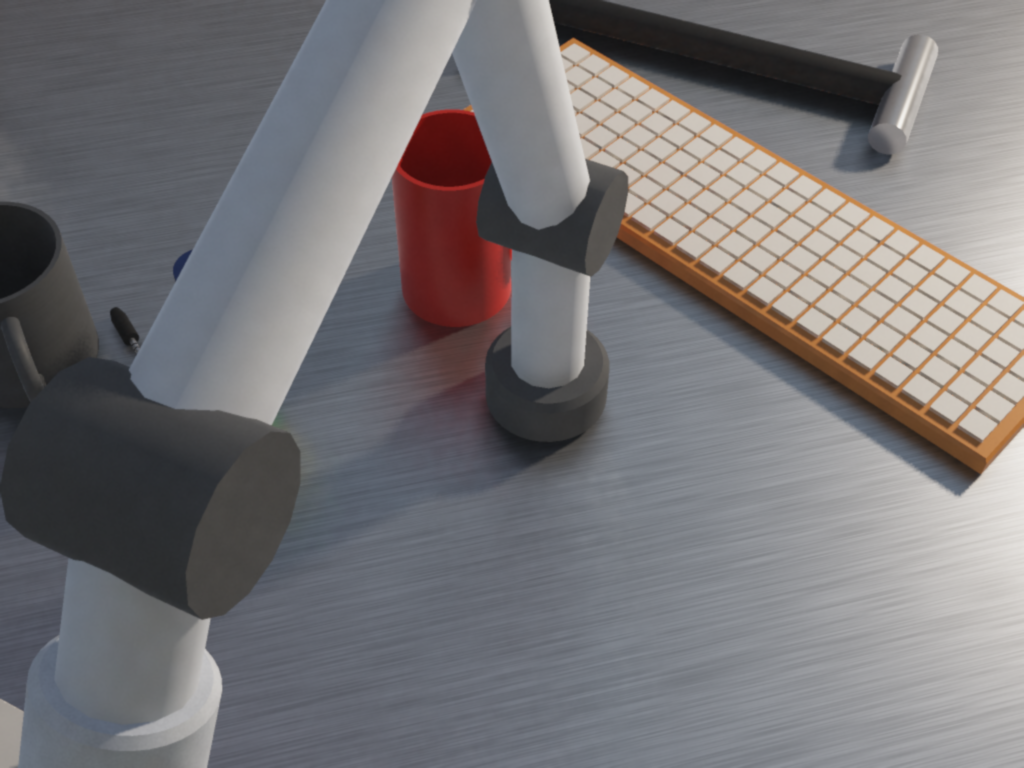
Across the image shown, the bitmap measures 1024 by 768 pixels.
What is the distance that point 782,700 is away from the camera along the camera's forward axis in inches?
26.03

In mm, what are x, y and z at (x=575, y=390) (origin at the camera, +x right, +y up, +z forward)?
(36, -4, 743)

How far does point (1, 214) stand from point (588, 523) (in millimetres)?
387

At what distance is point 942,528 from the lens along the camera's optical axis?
726 millimetres

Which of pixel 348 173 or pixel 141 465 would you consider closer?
pixel 141 465

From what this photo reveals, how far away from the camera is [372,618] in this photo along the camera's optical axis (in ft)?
2.263

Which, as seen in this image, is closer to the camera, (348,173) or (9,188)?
(348,173)

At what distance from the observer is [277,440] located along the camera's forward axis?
0.356 meters

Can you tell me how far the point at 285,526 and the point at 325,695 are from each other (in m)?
0.306

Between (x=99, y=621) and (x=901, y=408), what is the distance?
0.530 m

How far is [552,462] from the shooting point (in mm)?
754

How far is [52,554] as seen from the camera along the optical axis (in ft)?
2.342

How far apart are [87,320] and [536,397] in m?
0.277

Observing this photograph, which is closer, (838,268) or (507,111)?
(507,111)

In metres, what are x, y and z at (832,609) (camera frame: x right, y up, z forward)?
(0.170, -0.120, 0.694)

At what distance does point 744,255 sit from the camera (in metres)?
0.840

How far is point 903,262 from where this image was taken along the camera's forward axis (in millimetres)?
837
